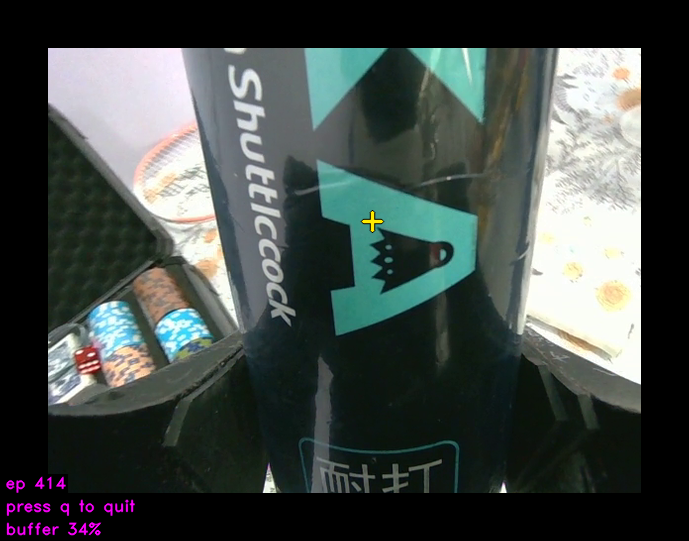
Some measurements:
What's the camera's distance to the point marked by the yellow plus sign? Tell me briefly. Roughly 0.061 m.
